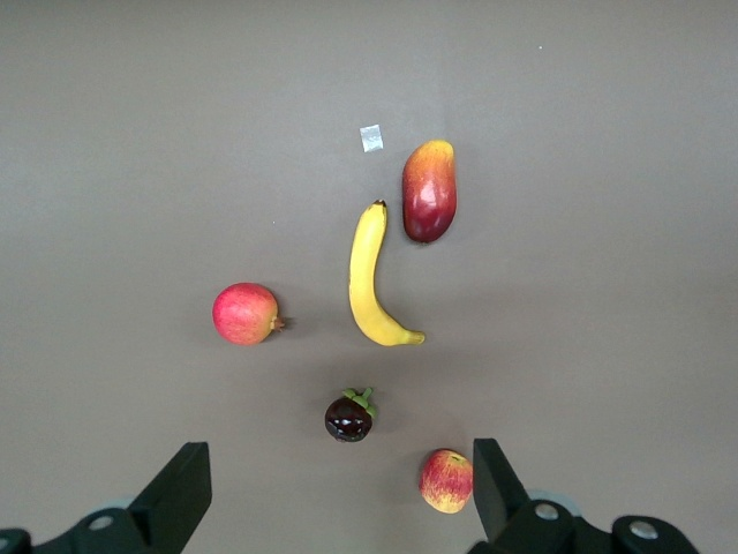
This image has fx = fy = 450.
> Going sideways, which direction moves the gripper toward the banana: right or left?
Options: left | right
right
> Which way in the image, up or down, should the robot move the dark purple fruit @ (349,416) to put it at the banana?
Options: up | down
up
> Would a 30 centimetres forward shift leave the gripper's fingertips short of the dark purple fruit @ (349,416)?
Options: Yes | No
Yes
